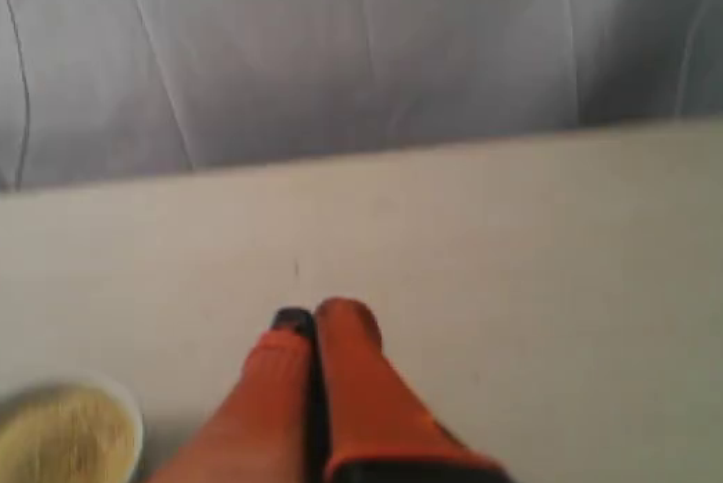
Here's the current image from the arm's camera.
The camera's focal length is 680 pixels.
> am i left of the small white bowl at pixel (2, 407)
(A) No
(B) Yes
A
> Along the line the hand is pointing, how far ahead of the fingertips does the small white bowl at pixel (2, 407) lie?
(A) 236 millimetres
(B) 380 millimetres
A
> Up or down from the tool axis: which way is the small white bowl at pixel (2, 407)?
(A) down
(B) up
A
